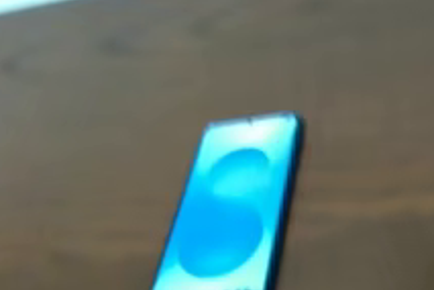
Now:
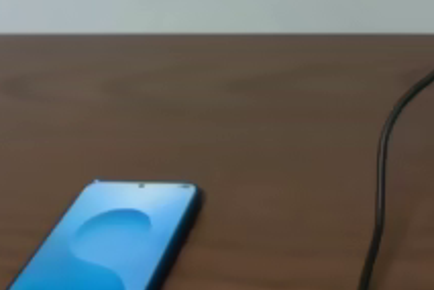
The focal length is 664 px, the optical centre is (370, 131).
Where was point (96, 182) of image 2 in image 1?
[212, 126]
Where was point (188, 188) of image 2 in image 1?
[290, 119]
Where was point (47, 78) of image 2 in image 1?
[140, 31]
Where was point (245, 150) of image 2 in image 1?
[330, 71]
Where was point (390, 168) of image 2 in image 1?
out of view
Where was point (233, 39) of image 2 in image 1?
out of view
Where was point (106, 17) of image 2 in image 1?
out of view
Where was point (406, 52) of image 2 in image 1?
out of view
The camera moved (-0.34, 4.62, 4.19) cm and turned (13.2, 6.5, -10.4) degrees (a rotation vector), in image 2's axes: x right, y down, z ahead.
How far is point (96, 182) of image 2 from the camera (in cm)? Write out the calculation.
Same point in image 1: (212, 126)
Lens distortion: small
Corrected for the turn = (212, 126) rotated by (-13.2, -6.5, 10.4) degrees = (115, 246)
Shift in y = 246 - 182 = 64 px
Pixels from centre = 246 - 131 = 115 px
Depth = (focal length * move down - pixels from centre * move ahead) / shift = (664 * 4.62 - 115 * 4.19) / 64 = (3067.68 - 481.85) / 64 = 2585.83 / 64 = 40.4 cm
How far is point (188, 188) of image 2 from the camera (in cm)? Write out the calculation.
Same point in image 1: (290, 119)
Lens distortion: small
Corrected for the turn = (290, 119) rotated by (-13.2, -6.5, 10.4) degrees = (199, 253)
Shift in y = 253 - 188 = 65 px
Pixels from centre = 253 - 131 = 122 px
Depth = (focal length * move down - pixels from centre * move ahead) / shift = (664 * 4.62 - 122 * 4.19) / 65 = (3067.68 - 511.18) / 65 = 2556.5 / 65 = 39.3 cm
